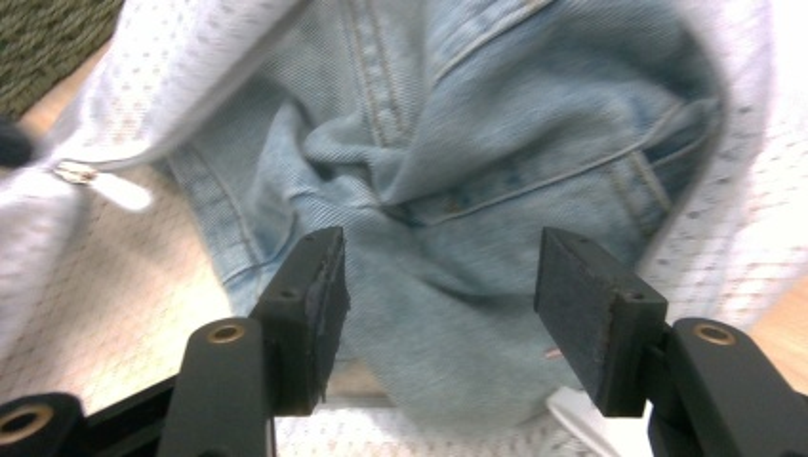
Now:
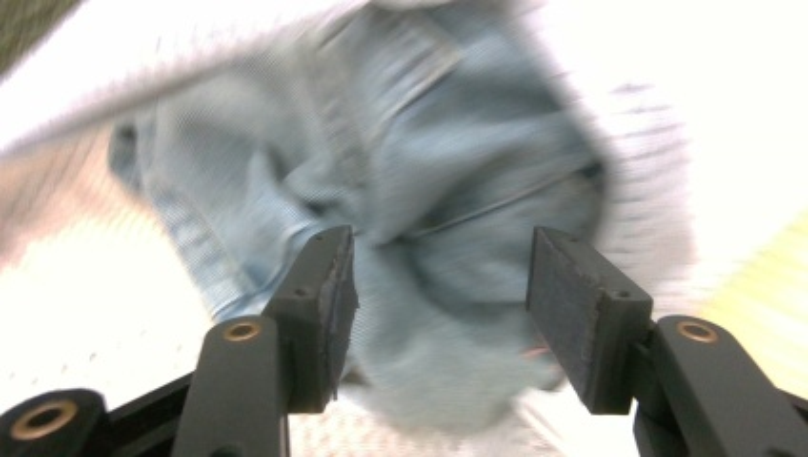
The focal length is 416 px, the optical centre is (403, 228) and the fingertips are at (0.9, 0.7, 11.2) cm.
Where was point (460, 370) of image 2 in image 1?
[480, 365]
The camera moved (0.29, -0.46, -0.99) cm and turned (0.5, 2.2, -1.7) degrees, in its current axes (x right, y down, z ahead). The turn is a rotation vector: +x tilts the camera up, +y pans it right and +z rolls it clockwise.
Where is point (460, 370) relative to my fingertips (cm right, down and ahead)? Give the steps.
Match in image 1: (480, 365)
Lens distortion: small
With the camera's turn undone = (480, 365) rotated by (-0.5, -2.2, 1.7) degrees = (460, 370)
Parallax in x = 460 − 460 = 0 px, too small to triangulate
Estimated depth ≈ 13.7 cm
Right of the camera = (x − centre x) × depth / focal length = (460 − 403) × 13.7 / 416 = 1.9 cm
Down from the camera = (y − centre y) × depth / focal length = (370 − 228) × 13.7 / 416 = 4.7 cm
Offset = (right, down, depth) − fingertips = (1.9, 4.7, 13.7) − (0.9, 0.7, 11.2) = (1.0, 4.0, 2.5) cm
Between the fingers? no
